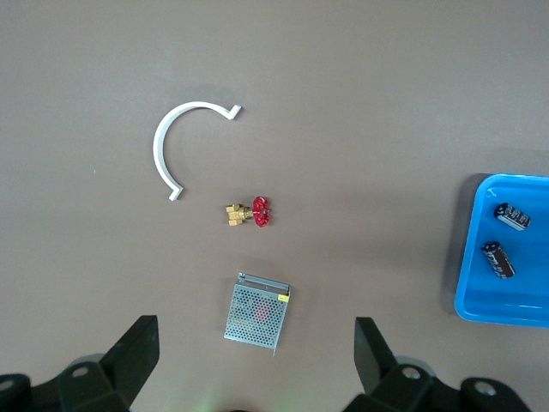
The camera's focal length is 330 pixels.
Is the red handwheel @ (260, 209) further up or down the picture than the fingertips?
The red handwheel @ (260, 209) is further up in the picture.
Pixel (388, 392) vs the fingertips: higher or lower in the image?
Pixel (388, 392) is lower in the image.
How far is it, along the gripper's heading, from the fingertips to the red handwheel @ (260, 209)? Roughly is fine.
39 cm along the approach axis.
